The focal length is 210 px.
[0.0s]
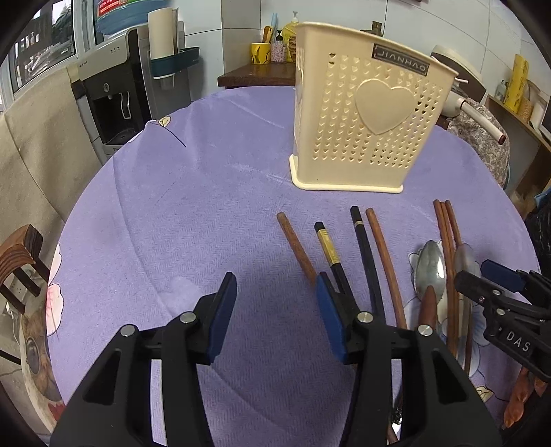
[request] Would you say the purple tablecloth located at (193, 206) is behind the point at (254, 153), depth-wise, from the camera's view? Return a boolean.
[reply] False
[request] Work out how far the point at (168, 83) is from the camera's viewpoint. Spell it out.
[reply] Forty-nine centimetres
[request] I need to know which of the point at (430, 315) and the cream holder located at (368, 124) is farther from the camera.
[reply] The cream holder located at (368, 124)
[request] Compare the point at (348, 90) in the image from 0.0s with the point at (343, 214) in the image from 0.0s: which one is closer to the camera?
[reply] The point at (348, 90) in the image from 0.0s
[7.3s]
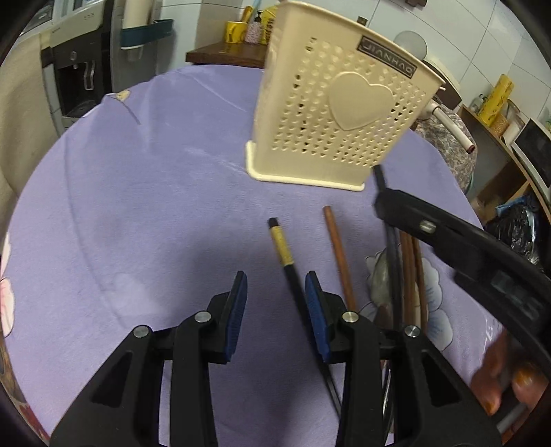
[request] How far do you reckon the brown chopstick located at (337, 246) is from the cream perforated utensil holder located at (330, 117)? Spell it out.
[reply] Ten centimetres
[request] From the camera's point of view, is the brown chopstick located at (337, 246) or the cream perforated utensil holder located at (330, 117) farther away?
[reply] The brown chopstick
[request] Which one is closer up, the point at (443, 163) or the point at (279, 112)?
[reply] The point at (279, 112)
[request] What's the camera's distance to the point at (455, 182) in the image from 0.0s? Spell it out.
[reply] Twenty-three centimetres
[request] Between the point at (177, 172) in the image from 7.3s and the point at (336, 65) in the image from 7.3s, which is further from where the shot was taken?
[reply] The point at (177, 172) in the image from 7.3s
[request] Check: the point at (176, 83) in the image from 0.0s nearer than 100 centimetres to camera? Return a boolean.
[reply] True
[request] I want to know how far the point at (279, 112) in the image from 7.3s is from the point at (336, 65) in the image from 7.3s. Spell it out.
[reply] Five centimetres
